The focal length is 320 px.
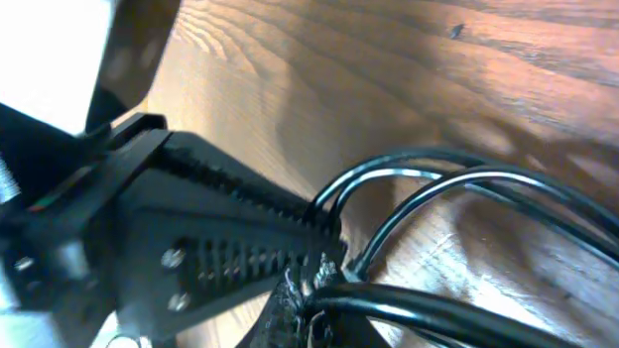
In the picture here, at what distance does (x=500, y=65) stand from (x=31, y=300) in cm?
14.4

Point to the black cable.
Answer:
(416, 203)

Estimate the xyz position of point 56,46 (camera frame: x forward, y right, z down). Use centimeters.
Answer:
(7.2, -5.8, -2.9)

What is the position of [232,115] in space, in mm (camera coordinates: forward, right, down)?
(281, -68, -51)

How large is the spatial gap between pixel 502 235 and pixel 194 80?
37.7 centimetres

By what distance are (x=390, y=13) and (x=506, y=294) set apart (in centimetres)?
11.2

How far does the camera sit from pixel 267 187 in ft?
0.430

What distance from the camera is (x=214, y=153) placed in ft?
0.443

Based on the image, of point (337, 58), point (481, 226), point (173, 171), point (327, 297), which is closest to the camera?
point (327, 297)

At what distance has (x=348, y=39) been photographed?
15.4 cm

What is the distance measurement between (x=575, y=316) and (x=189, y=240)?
10.9 cm

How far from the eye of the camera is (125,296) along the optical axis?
10.6cm

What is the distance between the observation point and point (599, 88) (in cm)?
7.8

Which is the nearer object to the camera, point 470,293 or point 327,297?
point 327,297

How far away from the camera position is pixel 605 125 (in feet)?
0.252

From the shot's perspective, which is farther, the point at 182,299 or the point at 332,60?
the point at 332,60

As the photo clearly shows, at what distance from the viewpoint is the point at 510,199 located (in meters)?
0.092

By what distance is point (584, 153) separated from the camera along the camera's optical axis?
80mm
